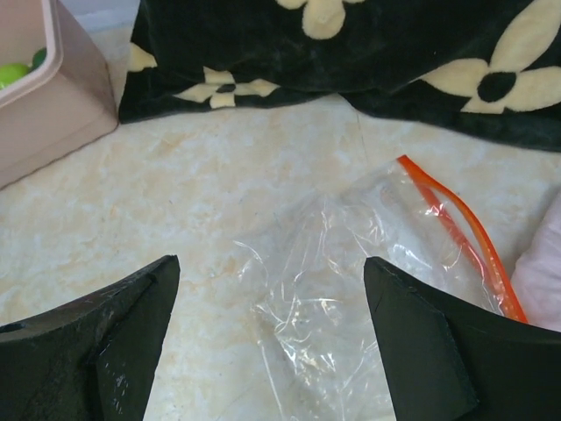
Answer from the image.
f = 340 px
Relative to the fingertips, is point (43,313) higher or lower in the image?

lower

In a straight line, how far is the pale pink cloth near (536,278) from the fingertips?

roughly 26.9 centimeters

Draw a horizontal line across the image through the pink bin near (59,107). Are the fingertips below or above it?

below

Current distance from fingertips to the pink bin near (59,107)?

roughly 43.8 centimeters

